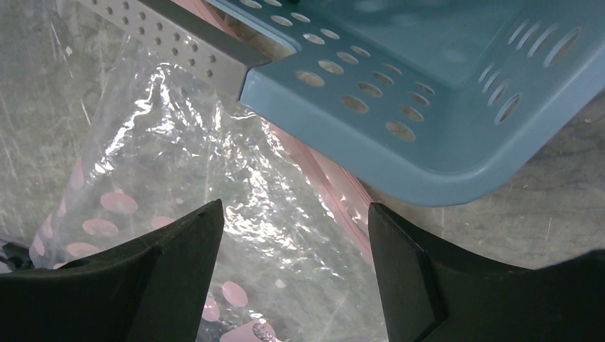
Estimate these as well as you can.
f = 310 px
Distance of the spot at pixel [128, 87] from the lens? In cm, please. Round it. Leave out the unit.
23
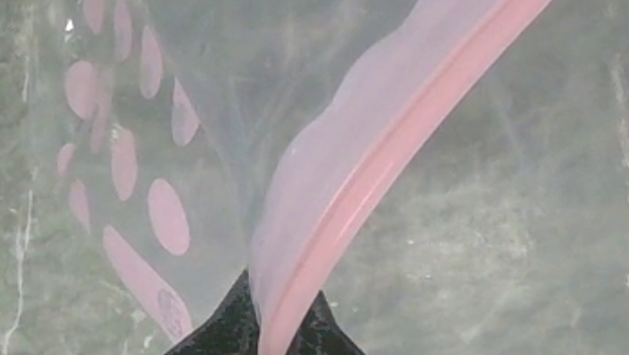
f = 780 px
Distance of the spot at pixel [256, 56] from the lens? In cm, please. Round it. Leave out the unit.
38
